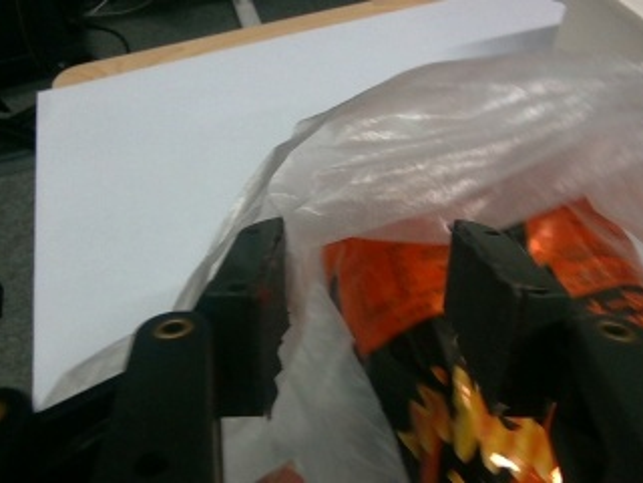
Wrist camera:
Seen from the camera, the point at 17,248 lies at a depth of 1028 millimetres.
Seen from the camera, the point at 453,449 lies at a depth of 135 millimetres.
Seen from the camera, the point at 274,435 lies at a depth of 194 millimetres.
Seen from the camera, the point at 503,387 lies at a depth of 72 millimetres.
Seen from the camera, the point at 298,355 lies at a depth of 209 millimetres.
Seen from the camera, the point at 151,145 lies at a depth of 306 millimetres.
